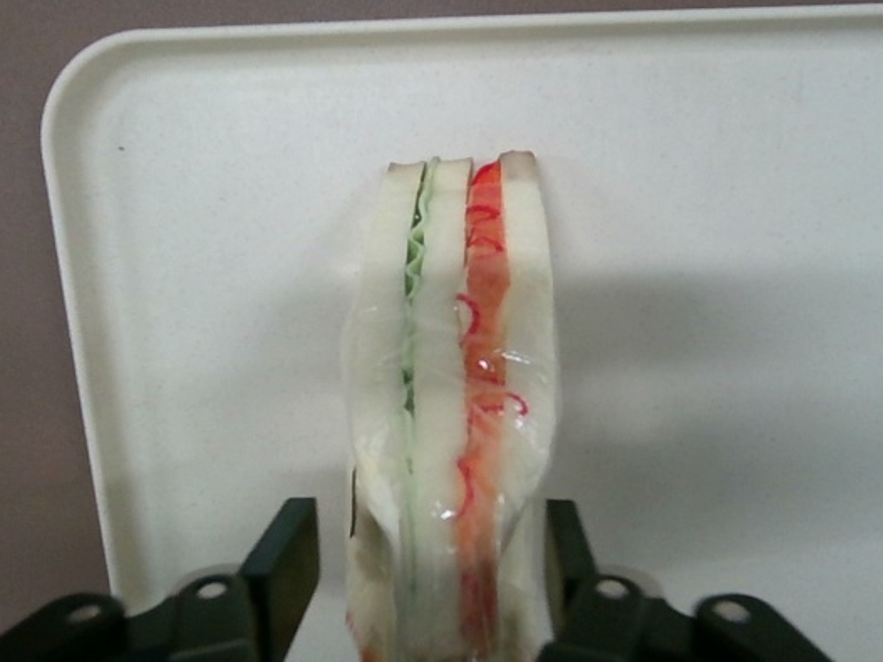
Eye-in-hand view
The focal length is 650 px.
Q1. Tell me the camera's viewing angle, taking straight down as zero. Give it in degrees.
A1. roughly 11 deg

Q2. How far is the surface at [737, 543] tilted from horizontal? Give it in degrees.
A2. roughly 1 deg

